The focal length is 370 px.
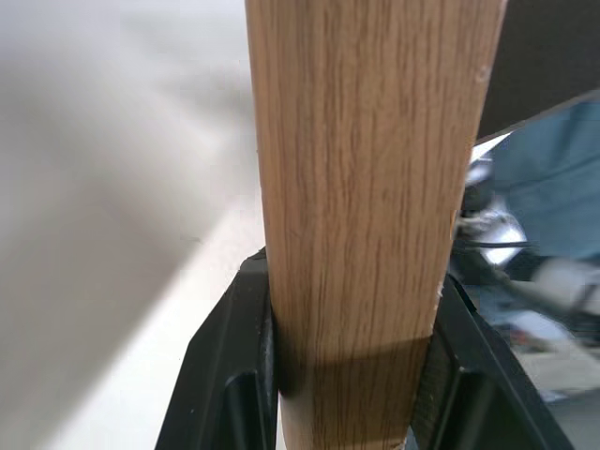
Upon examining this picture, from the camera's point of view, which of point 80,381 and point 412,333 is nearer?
point 412,333

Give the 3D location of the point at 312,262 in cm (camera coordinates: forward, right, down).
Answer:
(5.7, 0.2, 0.6)

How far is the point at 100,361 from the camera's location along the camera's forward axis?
0.497ft

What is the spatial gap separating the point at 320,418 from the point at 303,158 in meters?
0.05

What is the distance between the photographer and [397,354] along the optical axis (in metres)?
0.07

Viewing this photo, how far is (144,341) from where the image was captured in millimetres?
172

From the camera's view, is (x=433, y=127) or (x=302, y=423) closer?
(x=433, y=127)

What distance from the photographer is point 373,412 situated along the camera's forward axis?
0.07 m

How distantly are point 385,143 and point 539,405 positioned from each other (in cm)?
4.6

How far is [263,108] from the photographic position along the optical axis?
54 millimetres

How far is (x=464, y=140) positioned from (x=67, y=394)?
158 mm

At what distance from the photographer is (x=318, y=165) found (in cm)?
5.2

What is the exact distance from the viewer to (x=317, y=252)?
56 mm

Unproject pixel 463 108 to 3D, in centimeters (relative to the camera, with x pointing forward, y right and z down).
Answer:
(5.1, 2.3, -1.7)

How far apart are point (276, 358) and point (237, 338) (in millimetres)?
13

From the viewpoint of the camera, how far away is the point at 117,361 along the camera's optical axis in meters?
0.16

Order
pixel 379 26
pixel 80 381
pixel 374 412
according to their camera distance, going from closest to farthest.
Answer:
pixel 379 26
pixel 374 412
pixel 80 381

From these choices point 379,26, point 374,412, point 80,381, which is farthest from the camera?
point 80,381

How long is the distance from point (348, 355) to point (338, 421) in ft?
0.06

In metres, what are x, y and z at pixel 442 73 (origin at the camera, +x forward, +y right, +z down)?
(0.049, 0.019, -0.021)

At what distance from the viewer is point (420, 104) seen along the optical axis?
0.164ft
